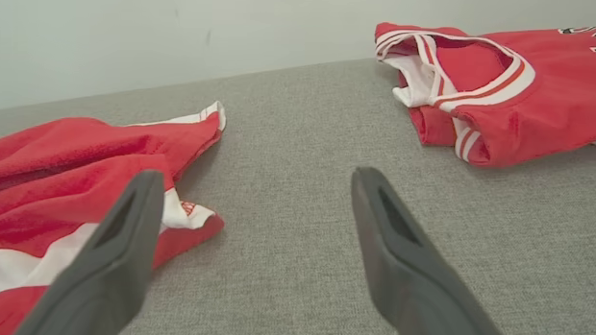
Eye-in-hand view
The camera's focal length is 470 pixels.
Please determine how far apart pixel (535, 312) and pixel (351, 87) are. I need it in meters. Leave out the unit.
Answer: 0.236
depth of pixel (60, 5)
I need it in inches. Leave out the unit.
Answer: 22.7
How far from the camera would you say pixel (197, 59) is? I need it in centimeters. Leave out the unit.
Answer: 61.3
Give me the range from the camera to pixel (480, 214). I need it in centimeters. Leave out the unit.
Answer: 24.1
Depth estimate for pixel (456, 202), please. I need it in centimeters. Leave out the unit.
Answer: 25.0
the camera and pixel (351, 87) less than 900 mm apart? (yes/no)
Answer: yes
